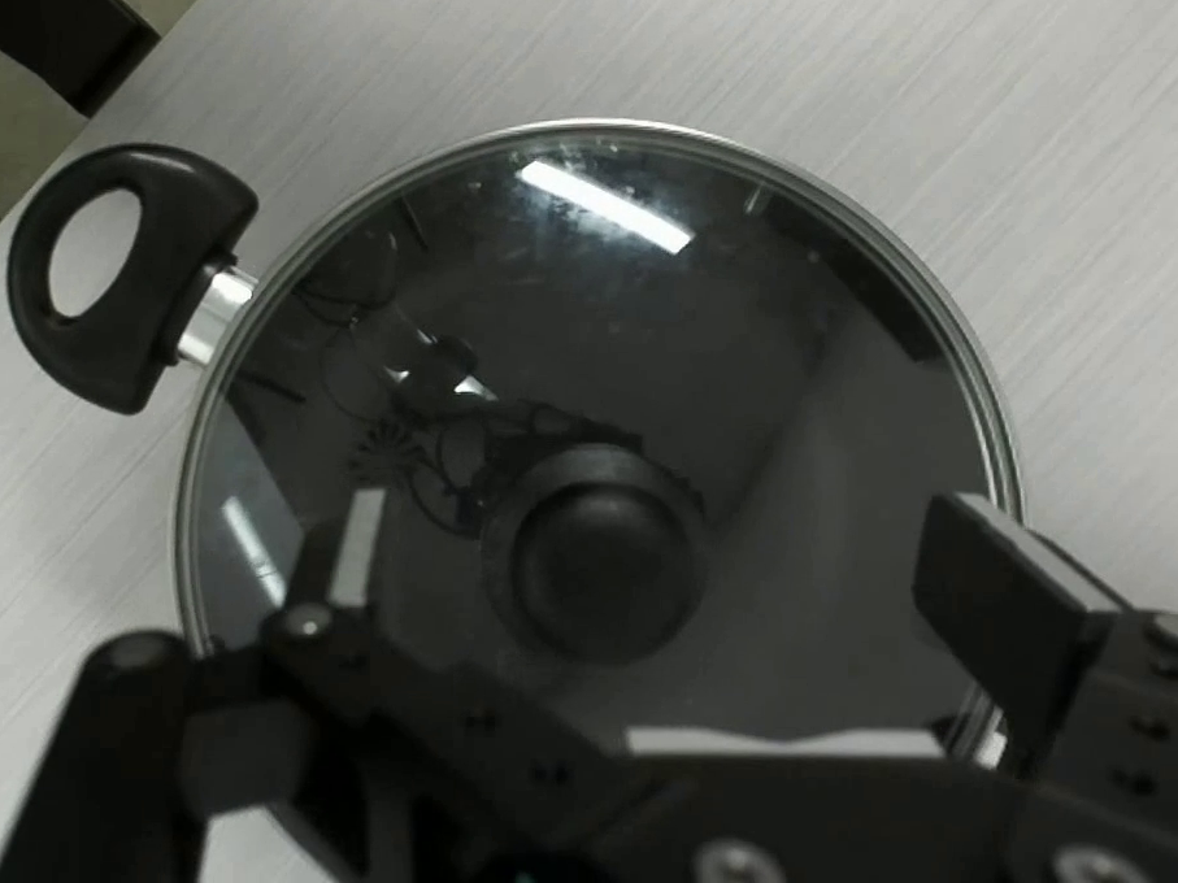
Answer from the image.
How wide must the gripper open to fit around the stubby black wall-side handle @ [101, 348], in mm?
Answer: approx. 56 millimeters
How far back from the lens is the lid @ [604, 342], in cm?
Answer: approx. 28.7 centimeters
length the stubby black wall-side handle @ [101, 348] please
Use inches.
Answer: approx. 3.1 inches
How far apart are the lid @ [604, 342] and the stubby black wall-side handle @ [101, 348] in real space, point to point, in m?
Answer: approx. 0.153 meters
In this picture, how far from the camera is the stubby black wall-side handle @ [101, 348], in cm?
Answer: approx. 29.2 centimeters
